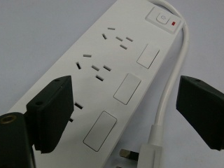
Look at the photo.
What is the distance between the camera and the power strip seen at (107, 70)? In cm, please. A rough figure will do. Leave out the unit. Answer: 14
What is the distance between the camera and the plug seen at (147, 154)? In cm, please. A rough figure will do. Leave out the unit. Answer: 11
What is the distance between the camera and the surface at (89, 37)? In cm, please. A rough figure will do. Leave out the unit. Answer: 16
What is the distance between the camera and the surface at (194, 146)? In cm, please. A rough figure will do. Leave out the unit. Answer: 14
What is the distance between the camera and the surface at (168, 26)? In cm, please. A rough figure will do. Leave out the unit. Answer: 17
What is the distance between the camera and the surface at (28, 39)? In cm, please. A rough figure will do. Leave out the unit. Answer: 18
